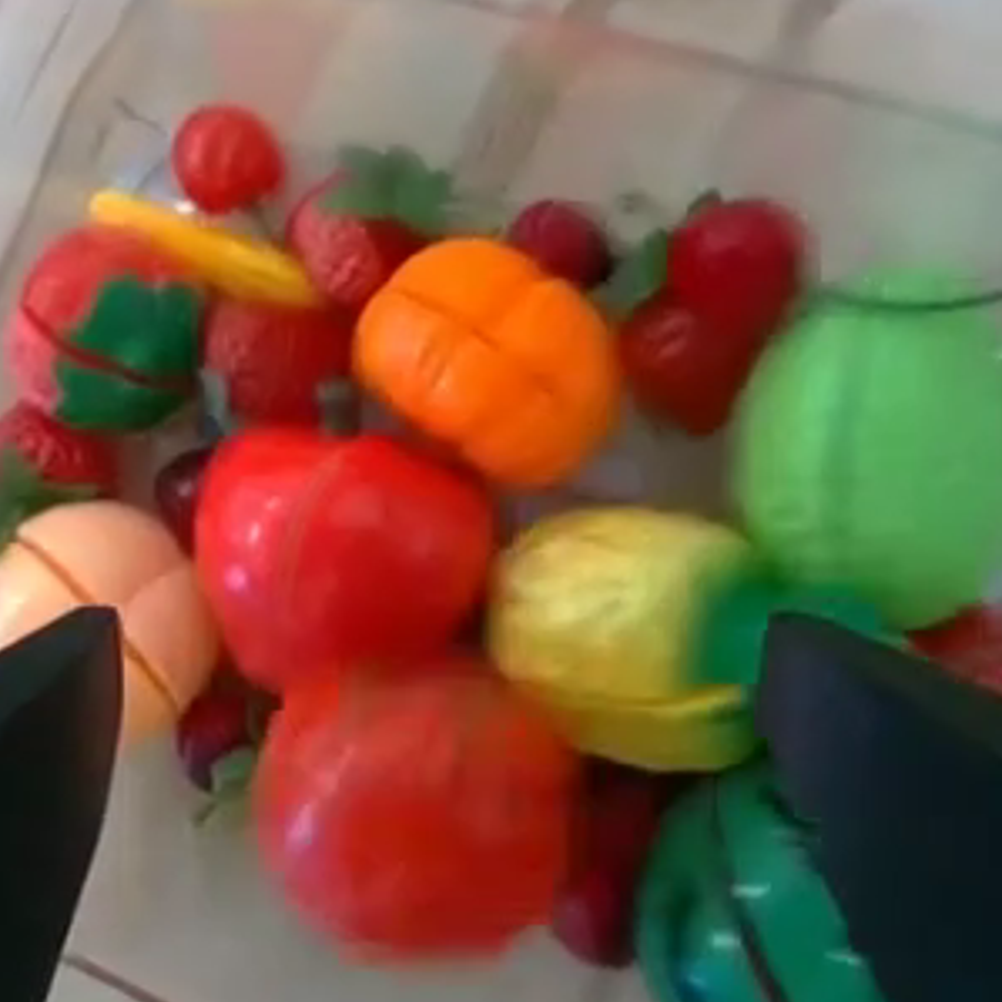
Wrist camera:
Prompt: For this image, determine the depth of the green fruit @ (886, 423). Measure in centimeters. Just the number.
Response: 18.4

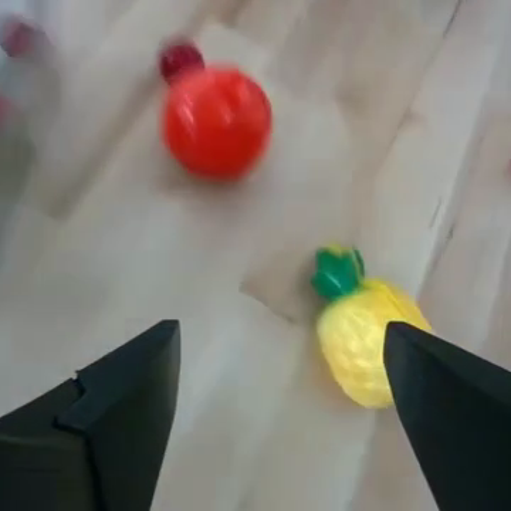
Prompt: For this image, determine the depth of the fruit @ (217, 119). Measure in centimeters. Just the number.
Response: 20.8

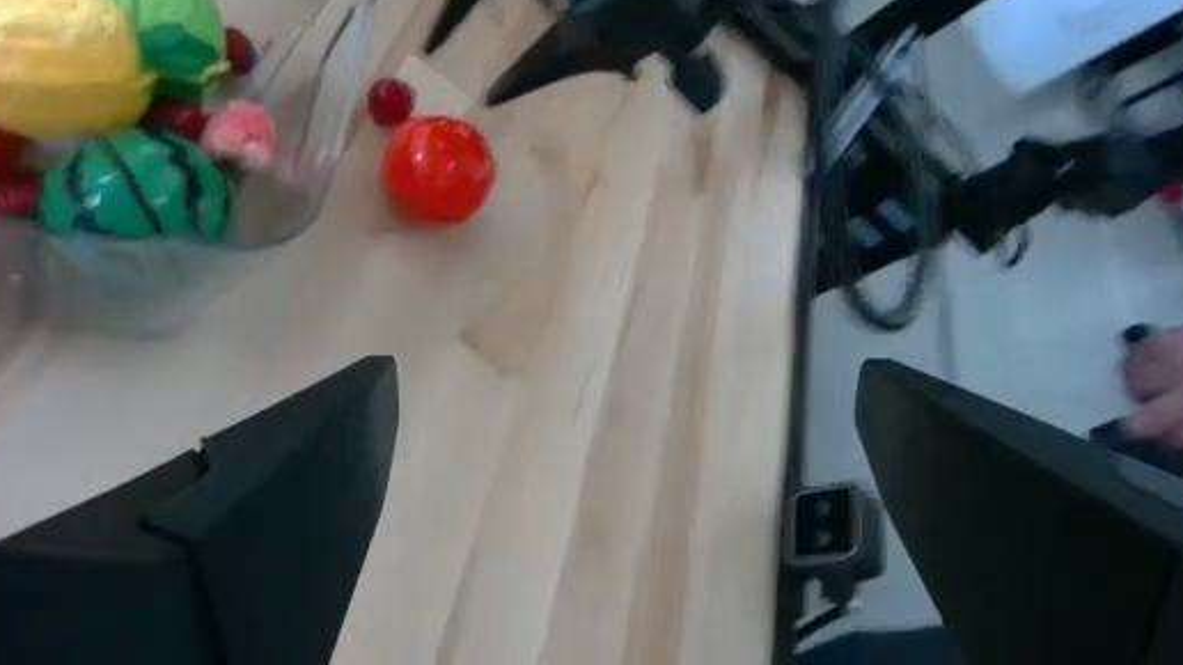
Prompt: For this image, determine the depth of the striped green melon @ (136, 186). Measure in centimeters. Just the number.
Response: 23.1

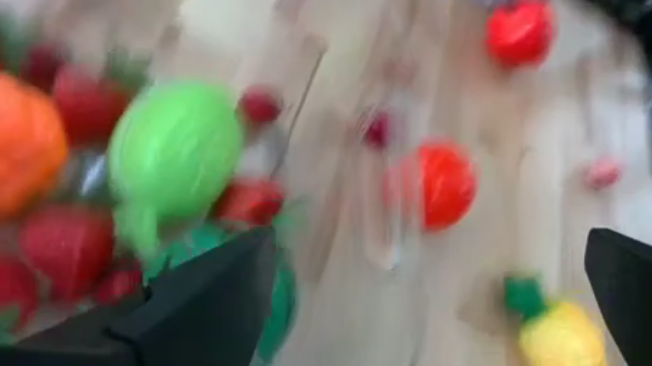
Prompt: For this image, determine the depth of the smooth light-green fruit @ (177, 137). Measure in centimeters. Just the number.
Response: 18.9

